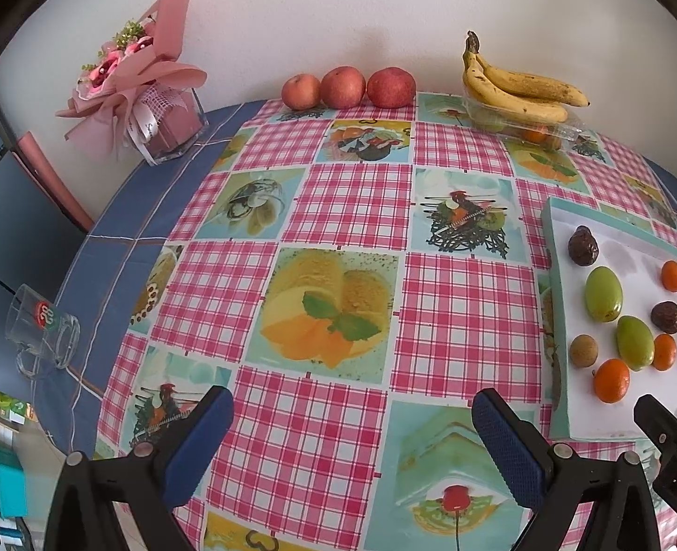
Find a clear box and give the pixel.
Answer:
(149, 91)

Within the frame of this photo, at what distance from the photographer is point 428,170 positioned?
0.977 feet

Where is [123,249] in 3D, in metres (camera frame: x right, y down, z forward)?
(-0.317, -0.047, 0.337)

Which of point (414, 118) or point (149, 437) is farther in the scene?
point (414, 118)

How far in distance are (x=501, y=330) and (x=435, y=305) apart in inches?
2.31

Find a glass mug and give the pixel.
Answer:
(41,329)

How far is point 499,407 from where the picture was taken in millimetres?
77

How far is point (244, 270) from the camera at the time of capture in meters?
0.268

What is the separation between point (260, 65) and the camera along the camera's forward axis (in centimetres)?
44.6

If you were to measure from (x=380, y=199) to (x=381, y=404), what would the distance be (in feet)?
0.652

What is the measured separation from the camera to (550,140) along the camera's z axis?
0.293m

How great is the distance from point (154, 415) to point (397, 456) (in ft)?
0.697

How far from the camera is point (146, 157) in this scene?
387mm

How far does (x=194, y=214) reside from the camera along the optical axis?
335mm

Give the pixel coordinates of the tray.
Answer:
(555, 302)

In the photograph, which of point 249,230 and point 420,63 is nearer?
point 249,230

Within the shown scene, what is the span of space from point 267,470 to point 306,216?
23.6 centimetres

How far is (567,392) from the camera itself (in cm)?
13.4

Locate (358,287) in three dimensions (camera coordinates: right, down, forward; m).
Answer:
(0.016, 0.010, 0.238)

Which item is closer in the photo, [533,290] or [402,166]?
[533,290]
